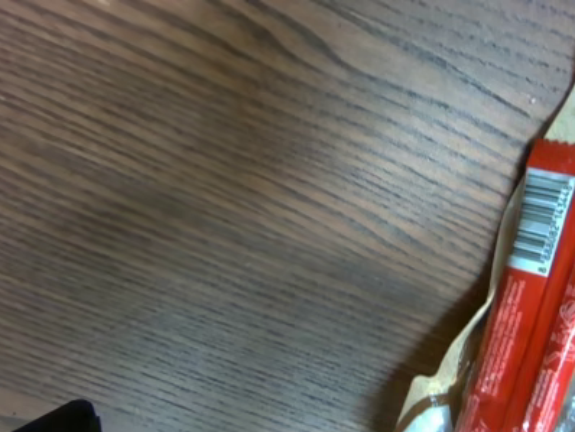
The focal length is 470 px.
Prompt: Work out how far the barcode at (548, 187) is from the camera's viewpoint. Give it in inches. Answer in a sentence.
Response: The barcode at (548, 187) sits 5.8 inches from the camera.

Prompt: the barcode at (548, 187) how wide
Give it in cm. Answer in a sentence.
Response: Measured across, the barcode at (548, 187) comes to 1.3 centimeters.

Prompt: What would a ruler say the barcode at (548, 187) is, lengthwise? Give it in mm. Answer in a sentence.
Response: Taking its longest dimension, the barcode at (548, 187) measures about 32 millimeters.

